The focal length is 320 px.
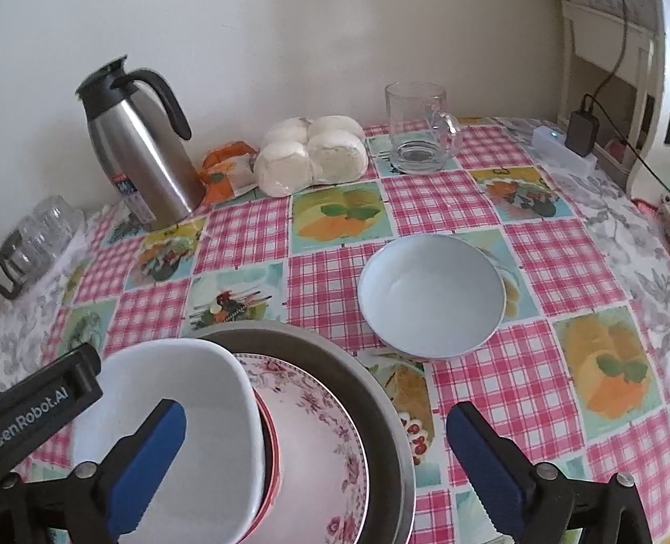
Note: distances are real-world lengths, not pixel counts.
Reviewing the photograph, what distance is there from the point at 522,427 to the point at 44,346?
622mm

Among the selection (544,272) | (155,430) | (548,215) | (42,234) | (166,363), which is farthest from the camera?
(42,234)

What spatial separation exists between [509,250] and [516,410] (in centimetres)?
17.0

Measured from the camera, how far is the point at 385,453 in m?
0.160

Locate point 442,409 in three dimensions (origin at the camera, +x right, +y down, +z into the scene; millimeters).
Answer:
(84, 103, 221)

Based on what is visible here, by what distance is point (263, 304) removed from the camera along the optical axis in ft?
1.043

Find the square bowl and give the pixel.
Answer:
(213, 454)

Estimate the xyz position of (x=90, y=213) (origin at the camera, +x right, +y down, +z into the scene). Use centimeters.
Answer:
(-55.8, -15.5, 58.2)

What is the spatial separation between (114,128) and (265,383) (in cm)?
39.1

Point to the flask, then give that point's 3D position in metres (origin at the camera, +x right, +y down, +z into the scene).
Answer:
(140,149), at (-0.263, -0.178, 0.365)

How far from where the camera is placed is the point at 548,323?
247 mm

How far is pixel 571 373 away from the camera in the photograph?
21.4cm

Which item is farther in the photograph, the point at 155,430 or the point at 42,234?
the point at 42,234

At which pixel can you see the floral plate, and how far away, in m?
(323, 505), 0.161 m

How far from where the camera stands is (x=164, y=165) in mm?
400

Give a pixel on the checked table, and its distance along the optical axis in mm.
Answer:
(543, 254), 297 mm

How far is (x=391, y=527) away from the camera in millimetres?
131

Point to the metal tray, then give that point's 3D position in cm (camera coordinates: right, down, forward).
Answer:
(391,442), at (3.4, 9.5, 16.2)

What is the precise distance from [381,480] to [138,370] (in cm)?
14.7

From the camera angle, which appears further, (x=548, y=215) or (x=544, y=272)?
(x=548, y=215)

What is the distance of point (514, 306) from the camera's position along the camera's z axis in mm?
267

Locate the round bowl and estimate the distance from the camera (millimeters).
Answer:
(431, 296), 258 millimeters

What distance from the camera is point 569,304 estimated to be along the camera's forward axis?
254mm
